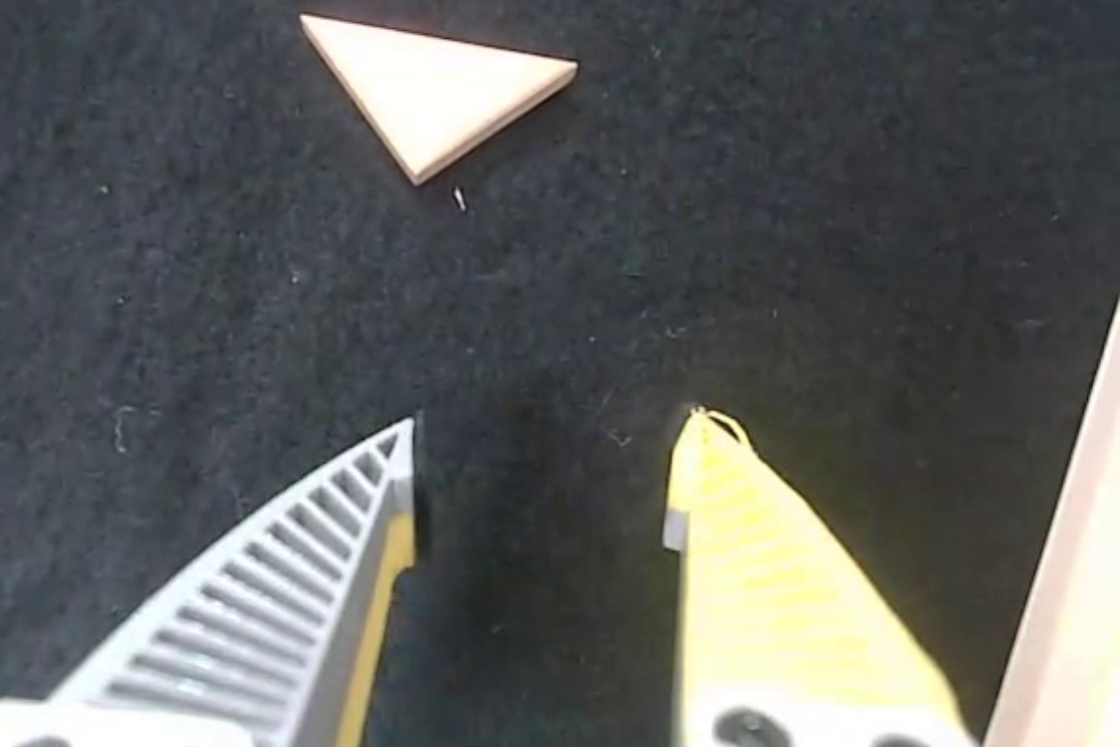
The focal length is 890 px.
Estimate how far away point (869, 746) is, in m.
0.07
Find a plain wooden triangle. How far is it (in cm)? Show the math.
Pixel: (433, 87)
Edges: (415, 184), (440, 38)
Apparent size = sqrt((440 - 415)^2 + (184 - 38)^2) = 148 px
Actual size ≈ 2.6 cm
Depth = focal length * actual size / apparent size = 890 * 2.6 / 148 = 15.6 cm
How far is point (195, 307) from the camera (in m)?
0.16
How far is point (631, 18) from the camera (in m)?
0.17
